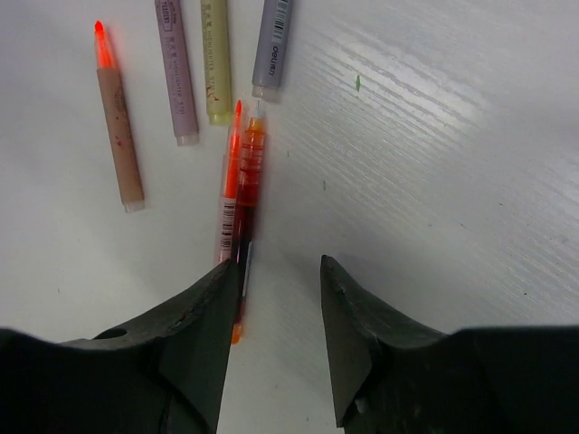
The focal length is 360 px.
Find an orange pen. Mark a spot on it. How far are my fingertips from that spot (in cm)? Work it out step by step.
Where the fingertips would meet: pixel (278, 265), depth: about 14.9 cm
Orange pen: pixel (107, 71), depth: about 19.1 cm
Forward = object depth - fingertip depth = 19.1 - 14.9 = 4.2 cm
Right of the fingertips: about -9.4 cm
Down from the fingertips: about -9.9 cm
Distance = sqrt(forward^2 + right^2 + down^2) = sqrt(4.2^2 + (-9.4)^2 + (-9.9)^2) = 14.3 cm
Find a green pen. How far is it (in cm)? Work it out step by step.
Location: (215, 95)
Opposite edges: (204, 62), (229, 61)
Span in the image = sqrt((229 - 204)^2 + (62 - 61)^2) = 25 px
True span: about 1.1 cm
Distance from the camera = focal length * true span / span in the image = 360 * 1.1 / 25 = 15.8 cm
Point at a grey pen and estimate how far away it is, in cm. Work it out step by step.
Location: (270, 56)
Opposite edges: (258, 46), (285, 51)
Span in the image = sqrt((285 - 258)^2 + (51 - 46)^2) = 27 px
True span: about 1.1 cm
Distance from the camera = focal length * true span / span in the image = 360 * 1.1 / 27 = 14.7 cm
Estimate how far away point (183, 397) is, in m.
0.071
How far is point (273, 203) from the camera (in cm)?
16.6
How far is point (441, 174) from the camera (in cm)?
13.0
